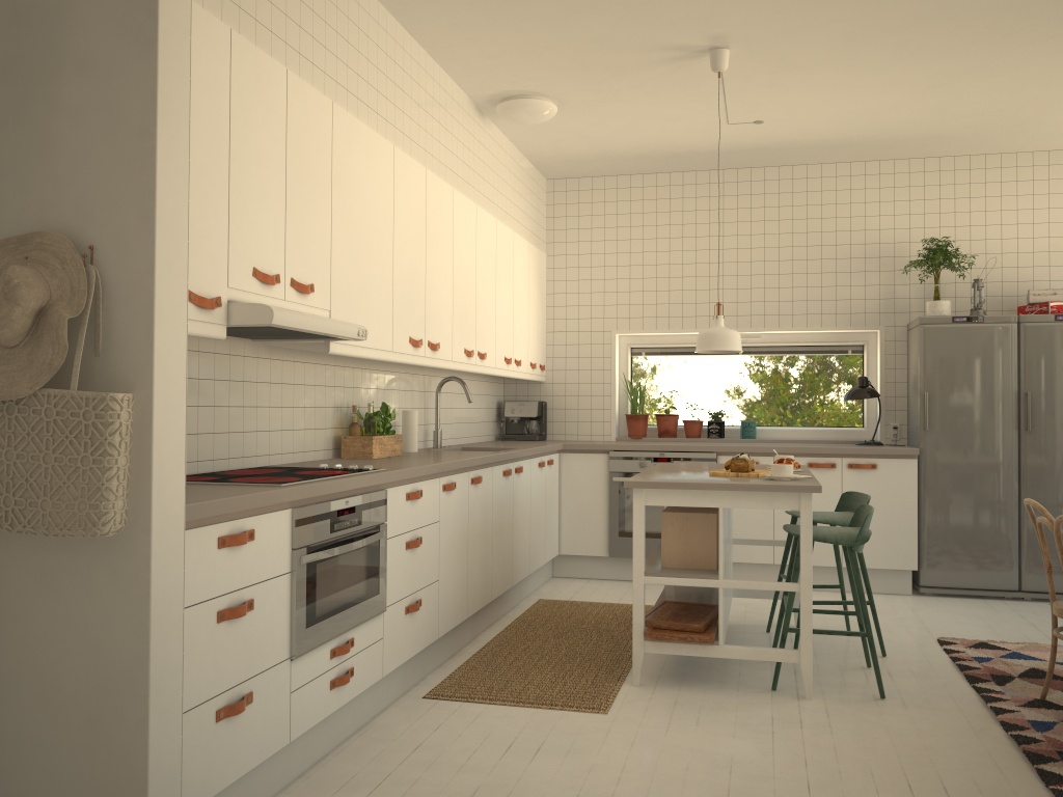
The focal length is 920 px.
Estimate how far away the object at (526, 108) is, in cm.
523.4
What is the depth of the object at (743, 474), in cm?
423.7
